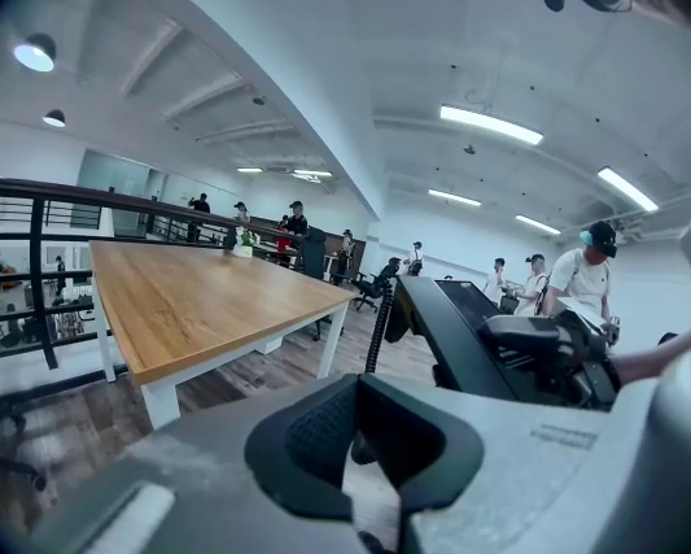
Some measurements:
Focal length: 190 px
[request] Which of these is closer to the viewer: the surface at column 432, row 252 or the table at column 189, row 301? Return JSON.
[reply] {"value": "table at column 189, row 301"}
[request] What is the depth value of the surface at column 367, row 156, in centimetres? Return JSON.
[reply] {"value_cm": 318.0}
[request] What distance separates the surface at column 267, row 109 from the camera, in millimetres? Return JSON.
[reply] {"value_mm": 3096}
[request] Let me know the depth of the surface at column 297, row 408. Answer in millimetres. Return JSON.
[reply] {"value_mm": 68}
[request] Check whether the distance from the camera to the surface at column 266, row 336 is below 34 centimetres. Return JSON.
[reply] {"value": false}
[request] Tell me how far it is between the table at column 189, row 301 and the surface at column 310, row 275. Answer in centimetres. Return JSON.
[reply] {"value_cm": 161.6}
